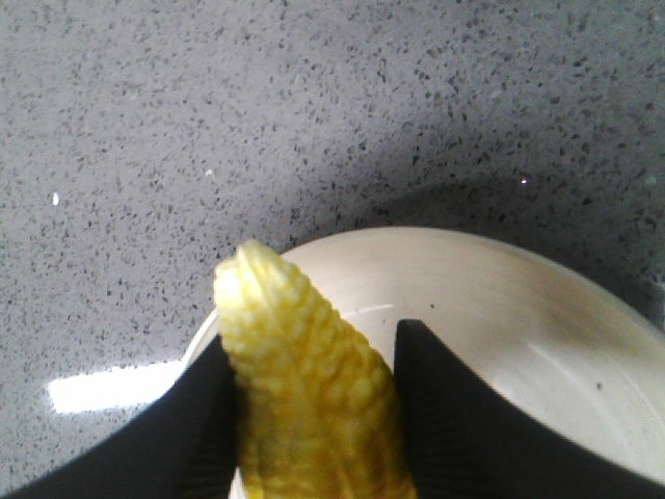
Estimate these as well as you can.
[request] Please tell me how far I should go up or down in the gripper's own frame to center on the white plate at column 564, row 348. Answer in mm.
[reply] It's 21 mm down.
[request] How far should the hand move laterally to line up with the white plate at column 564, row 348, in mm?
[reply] That's 74 mm right.
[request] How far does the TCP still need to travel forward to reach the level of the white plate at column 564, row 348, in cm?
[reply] The white plate at column 564, row 348 is 3.1 cm ahead.
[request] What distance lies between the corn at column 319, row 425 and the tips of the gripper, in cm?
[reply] 2.6 cm.
